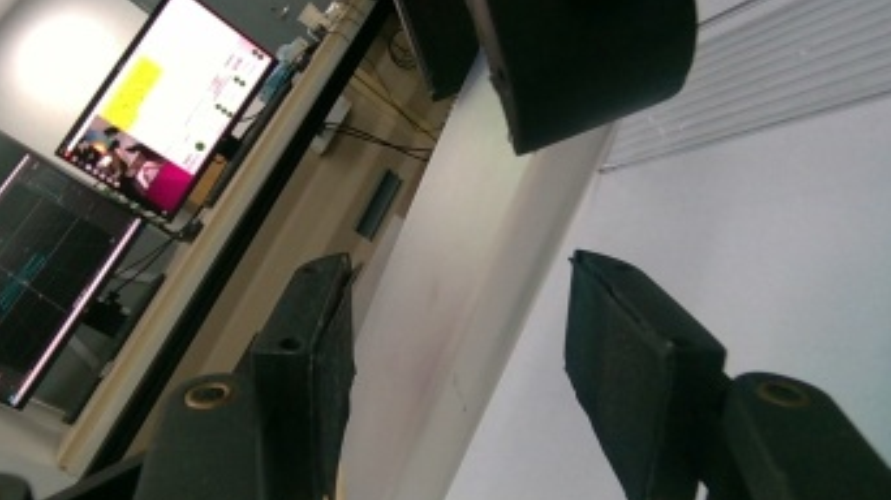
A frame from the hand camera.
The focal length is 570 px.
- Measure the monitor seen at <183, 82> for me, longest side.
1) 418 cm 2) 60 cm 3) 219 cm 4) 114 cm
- 2) 60 cm
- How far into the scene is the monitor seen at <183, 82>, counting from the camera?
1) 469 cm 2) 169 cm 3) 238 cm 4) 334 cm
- 2) 169 cm
